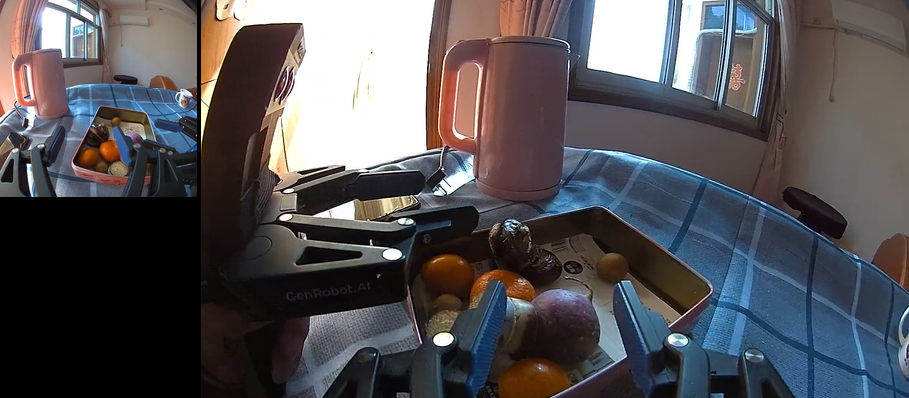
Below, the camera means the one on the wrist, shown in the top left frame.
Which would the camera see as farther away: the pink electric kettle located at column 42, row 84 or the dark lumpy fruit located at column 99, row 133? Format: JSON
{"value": "pink electric kettle"}

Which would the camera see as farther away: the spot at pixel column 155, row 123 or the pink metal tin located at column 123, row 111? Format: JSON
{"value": "pink metal tin located at column 123, row 111"}

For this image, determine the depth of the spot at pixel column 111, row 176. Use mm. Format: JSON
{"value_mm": 92}

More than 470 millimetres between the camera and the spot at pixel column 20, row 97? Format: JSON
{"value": false}

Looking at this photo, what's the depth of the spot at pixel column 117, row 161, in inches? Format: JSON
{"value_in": 5.1}

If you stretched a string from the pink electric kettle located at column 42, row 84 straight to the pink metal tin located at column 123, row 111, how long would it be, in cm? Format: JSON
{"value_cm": 25.2}

